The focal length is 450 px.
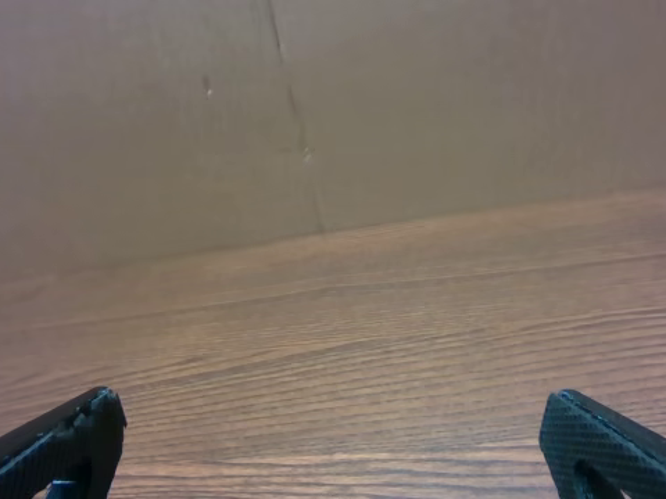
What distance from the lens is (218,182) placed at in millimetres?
622

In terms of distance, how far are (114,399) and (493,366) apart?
1.026ft

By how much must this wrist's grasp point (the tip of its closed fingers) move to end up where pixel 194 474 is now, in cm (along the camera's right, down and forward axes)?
(-9.7, 12.4, 22.0)

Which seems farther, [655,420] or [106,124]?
[106,124]

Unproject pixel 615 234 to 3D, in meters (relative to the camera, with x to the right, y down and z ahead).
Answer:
(0.307, -0.016, 0.487)

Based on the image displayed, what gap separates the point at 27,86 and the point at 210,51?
25.3cm

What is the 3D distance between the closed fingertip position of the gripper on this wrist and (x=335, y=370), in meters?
0.295

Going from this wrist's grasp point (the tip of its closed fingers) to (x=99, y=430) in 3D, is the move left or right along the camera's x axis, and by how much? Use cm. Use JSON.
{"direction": "left", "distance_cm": 4.5}

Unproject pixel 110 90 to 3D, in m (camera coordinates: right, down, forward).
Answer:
(-0.286, -0.204, 0.573)

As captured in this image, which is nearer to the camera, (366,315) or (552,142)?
(366,315)

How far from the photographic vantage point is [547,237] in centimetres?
51.1

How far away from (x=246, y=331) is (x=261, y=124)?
274 millimetres

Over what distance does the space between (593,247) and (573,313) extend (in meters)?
0.125

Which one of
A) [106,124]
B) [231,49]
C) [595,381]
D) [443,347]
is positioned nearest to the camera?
[595,381]

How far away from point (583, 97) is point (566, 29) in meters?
0.082

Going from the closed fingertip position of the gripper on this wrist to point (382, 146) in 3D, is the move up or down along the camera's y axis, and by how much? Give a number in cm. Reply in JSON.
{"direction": "up", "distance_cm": 16.8}

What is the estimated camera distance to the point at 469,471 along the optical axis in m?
0.275

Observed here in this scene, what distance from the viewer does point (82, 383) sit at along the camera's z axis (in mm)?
439

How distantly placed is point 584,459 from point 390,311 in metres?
0.364

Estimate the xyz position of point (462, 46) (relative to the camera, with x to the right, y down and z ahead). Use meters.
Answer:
(0.151, -0.236, 0.521)

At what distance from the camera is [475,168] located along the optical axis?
0.585m

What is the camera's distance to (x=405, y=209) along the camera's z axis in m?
0.620

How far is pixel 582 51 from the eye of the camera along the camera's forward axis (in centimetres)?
51.4

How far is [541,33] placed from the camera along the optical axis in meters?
0.509

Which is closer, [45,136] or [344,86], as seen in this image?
[344,86]

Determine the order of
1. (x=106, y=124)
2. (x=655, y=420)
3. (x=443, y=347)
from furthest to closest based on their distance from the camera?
(x=106, y=124) > (x=443, y=347) > (x=655, y=420)

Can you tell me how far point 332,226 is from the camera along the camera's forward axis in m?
0.640
